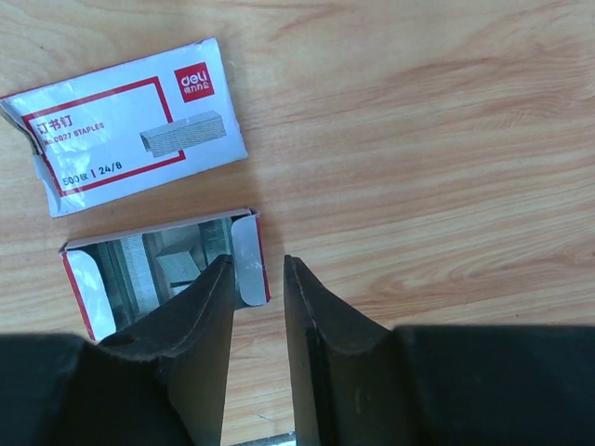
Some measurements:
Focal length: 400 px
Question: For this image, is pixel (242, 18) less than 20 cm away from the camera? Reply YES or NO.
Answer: YES

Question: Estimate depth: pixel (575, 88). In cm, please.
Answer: 17.3 cm

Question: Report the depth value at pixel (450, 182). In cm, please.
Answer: 17.2 cm

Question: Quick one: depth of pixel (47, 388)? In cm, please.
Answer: 3.0 cm

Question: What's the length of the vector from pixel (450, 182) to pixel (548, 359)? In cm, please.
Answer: 14.7 cm

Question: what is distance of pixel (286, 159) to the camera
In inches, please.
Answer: 5.9 in

